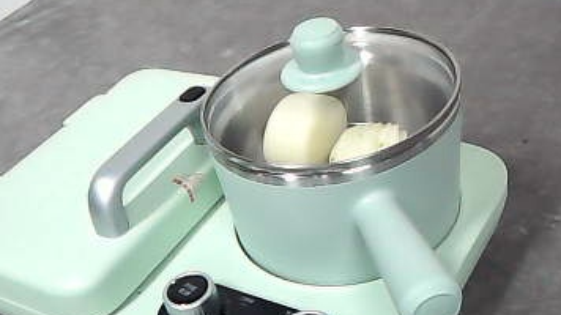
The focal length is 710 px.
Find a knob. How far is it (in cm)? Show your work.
Pixel: (193, 303)
Edges: (167, 313), (217, 289)
Span in the image = sqrt((217 - 167)^2 + (313 - 289)^2) = 55 px
Physical span: about 3.3 cm
Distance = focal length * physical span / span in the image = 710 * 3.3 / 55 = 42.6 cm
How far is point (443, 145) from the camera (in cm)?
40.4
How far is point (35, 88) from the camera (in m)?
0.864
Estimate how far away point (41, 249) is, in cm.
47.6
